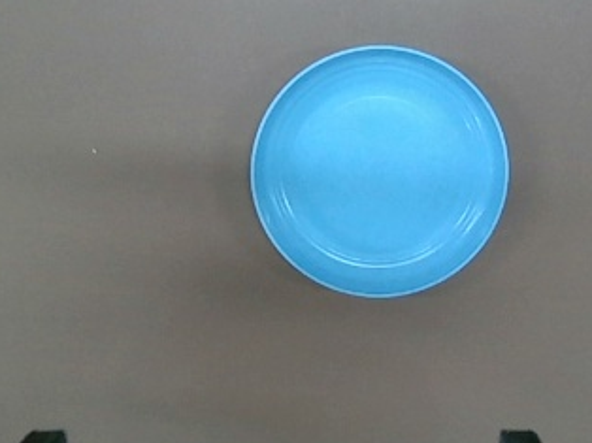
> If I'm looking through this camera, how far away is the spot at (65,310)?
24.4 inches
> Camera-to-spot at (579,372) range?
24.2 inches
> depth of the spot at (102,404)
25.3 inches
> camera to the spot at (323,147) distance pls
22.4 inches
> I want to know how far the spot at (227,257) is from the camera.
23.7 inches
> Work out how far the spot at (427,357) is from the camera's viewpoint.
24.3 inches
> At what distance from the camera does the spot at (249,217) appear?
23.3 inches
